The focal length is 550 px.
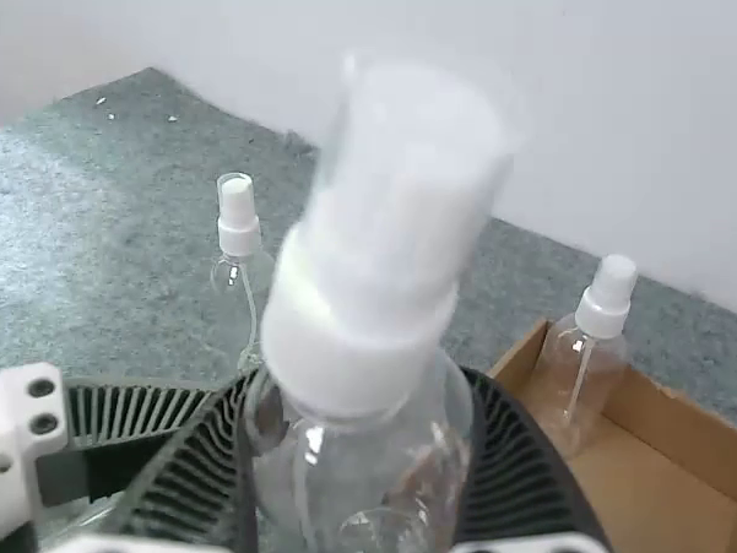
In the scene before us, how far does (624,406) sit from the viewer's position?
1.435 ft

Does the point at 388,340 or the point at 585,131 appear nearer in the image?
the point at 388,340

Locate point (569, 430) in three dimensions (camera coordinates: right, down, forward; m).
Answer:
(0.153, 0.118, 0.419)

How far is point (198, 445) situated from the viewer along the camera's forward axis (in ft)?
0.331

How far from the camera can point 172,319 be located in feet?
1.666

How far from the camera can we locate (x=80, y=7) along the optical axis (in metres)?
0.827

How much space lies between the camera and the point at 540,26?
516 millimetres

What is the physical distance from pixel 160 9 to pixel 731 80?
2.237 ft

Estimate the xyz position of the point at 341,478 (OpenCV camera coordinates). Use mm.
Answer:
(-5, 37, 101)

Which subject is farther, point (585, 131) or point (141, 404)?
point (585, 131)

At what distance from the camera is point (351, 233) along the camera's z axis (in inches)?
2.88

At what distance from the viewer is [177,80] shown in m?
0.817

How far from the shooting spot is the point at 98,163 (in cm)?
66.2

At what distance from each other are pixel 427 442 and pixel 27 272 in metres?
0.555

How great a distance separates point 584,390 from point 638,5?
0.327 meters

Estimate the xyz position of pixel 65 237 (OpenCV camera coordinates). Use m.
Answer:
(-0.308, -0.040, 0.576)

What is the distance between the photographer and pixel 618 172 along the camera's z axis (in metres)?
0.565

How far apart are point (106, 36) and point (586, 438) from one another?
84.7 centimetres

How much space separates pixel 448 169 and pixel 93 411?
0.133 m

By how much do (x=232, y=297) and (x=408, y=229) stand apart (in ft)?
1.127

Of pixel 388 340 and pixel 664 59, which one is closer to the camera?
pixel 388 340

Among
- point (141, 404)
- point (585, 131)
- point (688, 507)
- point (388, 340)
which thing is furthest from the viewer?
point (585, 131)

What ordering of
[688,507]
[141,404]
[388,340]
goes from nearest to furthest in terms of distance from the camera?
1. [388,340]
2. [141,404]
3. [688,507]
